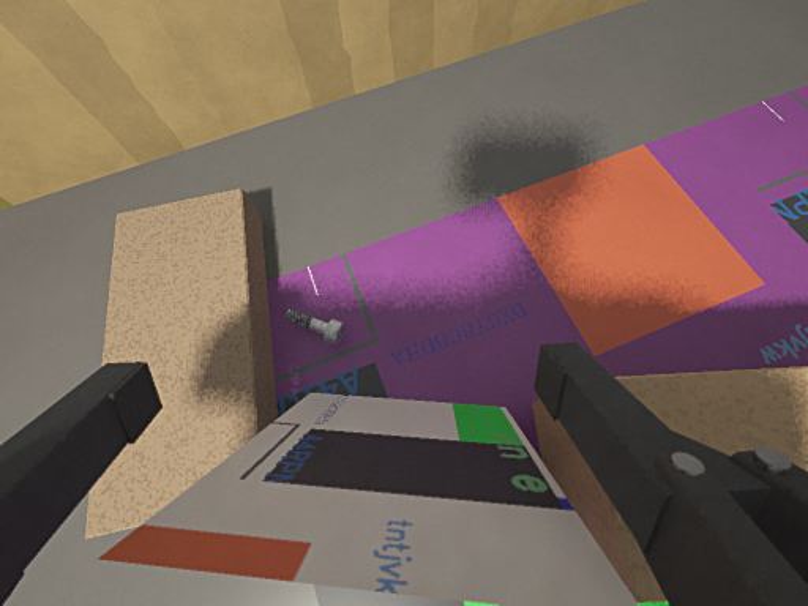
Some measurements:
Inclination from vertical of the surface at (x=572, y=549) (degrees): 23
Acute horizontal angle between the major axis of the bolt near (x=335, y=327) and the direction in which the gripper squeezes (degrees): 25
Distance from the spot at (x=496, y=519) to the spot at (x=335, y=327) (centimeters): 11
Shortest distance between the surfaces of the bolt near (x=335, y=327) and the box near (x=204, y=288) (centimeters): 1
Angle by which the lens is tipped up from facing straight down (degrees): 23
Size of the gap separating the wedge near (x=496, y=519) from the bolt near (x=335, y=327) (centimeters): 2
